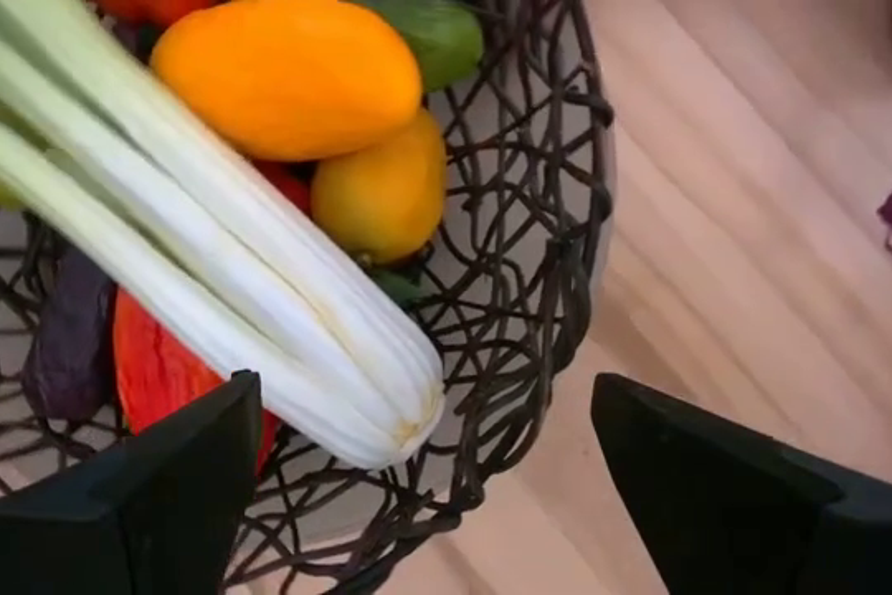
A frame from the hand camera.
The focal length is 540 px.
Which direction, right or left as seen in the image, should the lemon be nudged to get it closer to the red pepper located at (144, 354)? left
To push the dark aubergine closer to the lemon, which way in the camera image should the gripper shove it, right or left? right
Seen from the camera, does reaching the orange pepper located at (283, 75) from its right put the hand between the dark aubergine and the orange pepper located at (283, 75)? no
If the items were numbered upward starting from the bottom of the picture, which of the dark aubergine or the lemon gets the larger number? the lemon
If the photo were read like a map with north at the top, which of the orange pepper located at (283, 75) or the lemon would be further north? the orange pepper
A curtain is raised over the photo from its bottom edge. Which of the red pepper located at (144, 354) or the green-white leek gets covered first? the red pepper
